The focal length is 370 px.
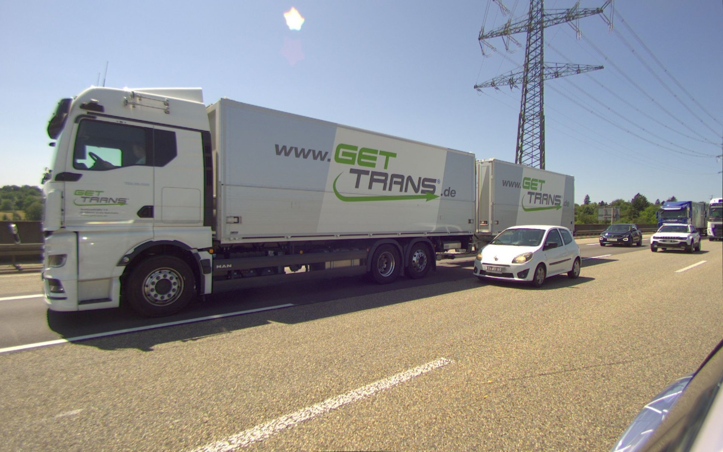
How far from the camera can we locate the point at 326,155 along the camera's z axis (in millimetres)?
8086

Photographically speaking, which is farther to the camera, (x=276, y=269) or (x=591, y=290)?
(x=591, y=290)

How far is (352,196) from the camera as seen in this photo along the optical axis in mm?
8552

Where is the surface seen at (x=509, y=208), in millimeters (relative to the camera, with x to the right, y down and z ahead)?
(5376, -457, 13148)

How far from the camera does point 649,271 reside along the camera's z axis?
11828mm

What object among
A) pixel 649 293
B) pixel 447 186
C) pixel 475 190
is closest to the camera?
pixel 649 293

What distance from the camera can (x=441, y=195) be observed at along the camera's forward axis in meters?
10.7

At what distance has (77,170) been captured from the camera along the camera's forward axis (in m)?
5.35

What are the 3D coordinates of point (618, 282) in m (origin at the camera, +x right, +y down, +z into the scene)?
(6.74, 1.50, 9.63)

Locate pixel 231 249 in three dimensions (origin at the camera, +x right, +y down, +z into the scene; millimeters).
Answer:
(-2459, 520, 7306)

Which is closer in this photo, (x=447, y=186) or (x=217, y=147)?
(x=217, y=147)

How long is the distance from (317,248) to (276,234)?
1.42 meters

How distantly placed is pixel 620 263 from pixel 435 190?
8972 millimetres

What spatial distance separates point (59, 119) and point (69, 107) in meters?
0.54

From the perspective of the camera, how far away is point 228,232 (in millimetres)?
6684

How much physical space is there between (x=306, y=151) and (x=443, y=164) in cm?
468

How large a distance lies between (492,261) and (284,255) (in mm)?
5098

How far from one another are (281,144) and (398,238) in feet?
15.5

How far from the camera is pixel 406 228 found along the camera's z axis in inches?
384

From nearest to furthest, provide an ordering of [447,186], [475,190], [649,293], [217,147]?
[217,147]
[649,293]
[447,186]
[475,190]

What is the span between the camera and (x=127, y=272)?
6.21 metres

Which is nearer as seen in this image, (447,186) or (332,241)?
(332,241)

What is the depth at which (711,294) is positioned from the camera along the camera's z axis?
308 inches
